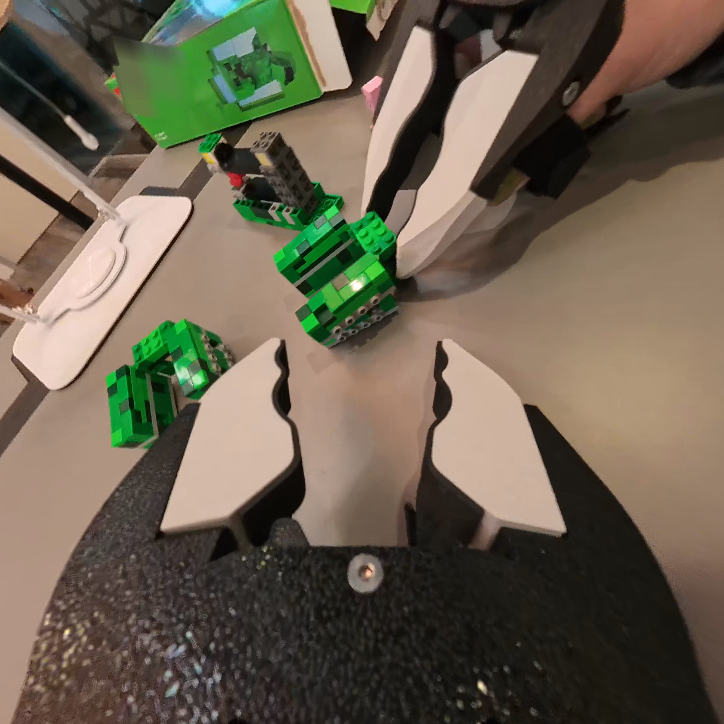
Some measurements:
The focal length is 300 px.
farther from camera: point <418, 67> or the green Lego box @ <219, 74>? The green Lego box @ <219, 74>
Between the green Lego box @ <219, 74> and point <617, 222>, how far is it? Roughly 38.2 cm
Tell me the distance between the camera and point <617, 222>. Roughly 14.8 cm
distance point <276, 422> and point <285, 270> Roughly 11.9 cm
Kindly provide the distance between point <512, 466> and point <418, 67>. Roughly 16.9 cm
From the camera's point of view, which is nearer: point <512, 466> or point <285, 270>? Point <512, 466>
Which has the lower depth value, point <222, 72> or point <276, 422>? Point <276, 422>
Estimate the distance between the camera and point <481, 158>. Roughly 11.4 cm
